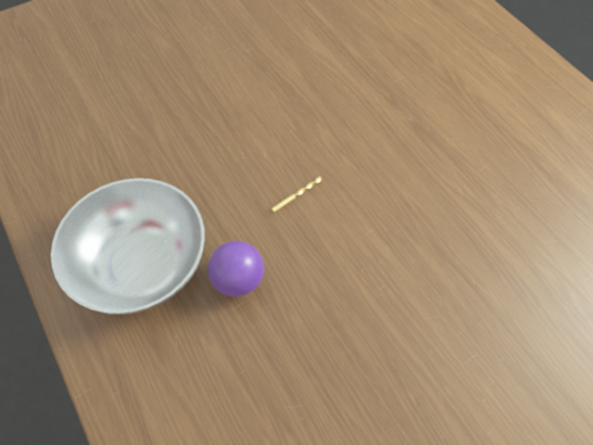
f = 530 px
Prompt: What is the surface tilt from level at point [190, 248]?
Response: about 47°

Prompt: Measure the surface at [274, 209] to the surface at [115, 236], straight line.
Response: about 7.1 inches

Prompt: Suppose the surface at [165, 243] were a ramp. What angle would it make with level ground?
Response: about 5°

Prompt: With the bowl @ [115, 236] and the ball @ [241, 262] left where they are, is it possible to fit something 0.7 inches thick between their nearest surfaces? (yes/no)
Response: no

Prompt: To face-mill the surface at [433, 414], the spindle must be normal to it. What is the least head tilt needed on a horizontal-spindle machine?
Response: about 90°

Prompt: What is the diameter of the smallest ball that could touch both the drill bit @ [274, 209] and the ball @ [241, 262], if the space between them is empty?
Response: about 2.6 inches

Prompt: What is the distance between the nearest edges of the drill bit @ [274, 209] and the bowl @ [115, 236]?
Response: about 3.5 inches

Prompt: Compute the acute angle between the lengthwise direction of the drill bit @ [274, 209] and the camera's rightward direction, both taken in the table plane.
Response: about 39°

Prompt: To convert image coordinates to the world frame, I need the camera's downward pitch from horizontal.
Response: about 60°

